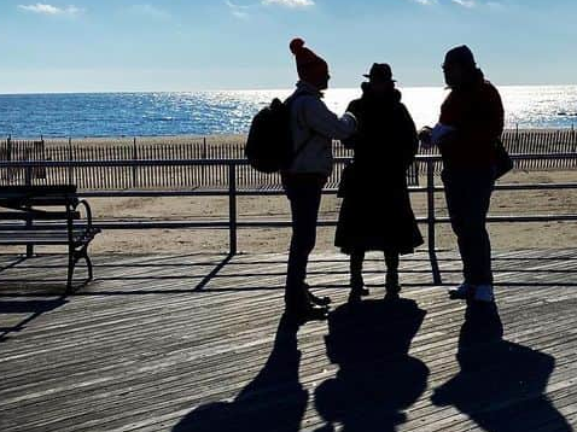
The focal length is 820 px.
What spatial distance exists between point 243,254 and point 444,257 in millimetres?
2061

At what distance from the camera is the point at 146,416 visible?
4.15 m

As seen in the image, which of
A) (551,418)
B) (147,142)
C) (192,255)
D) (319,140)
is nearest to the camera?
(551,418)

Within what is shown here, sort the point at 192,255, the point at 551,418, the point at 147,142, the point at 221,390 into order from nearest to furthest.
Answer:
the point at 551,418 < the point at 221,390 < the point at 192,255 < the point at 147,142

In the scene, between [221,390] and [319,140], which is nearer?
[221,390]

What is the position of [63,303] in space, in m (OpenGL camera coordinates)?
(-1.64, -0.64, -6.61)

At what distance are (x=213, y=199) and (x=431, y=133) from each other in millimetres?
15366

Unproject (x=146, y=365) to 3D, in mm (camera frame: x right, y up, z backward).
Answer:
(-777, -834, -4964)

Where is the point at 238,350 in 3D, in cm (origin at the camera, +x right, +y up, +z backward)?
(-28, -80, -514)

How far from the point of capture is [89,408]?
4.33 meters

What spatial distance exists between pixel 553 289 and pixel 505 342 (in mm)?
1482

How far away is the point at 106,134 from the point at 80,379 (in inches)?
2655

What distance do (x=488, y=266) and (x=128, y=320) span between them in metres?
2.53

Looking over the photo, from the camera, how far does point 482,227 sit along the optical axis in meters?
5.94

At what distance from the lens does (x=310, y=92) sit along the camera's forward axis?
5.55 metres

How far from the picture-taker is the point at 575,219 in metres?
7.30

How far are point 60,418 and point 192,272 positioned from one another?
3494 millimetres

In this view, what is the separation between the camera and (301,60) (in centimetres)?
565

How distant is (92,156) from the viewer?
38.1m

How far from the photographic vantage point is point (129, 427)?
4.02 meters

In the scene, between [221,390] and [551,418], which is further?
[221,390]

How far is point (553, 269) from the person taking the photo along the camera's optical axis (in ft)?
22.7

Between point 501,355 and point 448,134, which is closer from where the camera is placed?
point 501,355
